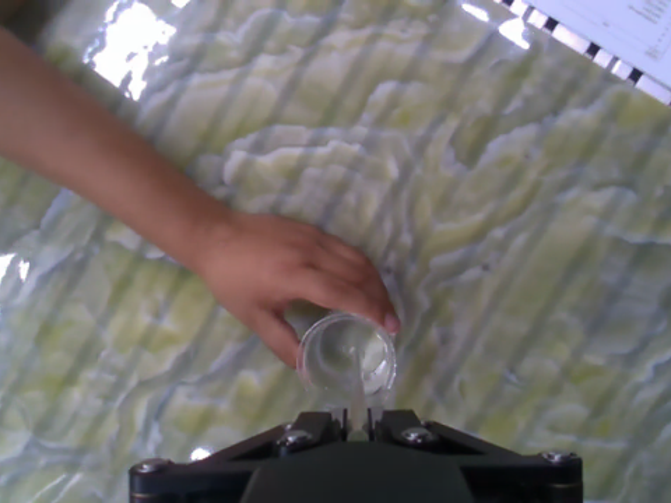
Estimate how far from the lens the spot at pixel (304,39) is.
0.523 m
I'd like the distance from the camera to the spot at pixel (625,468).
0.518 m
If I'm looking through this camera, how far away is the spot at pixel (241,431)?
0.551 m
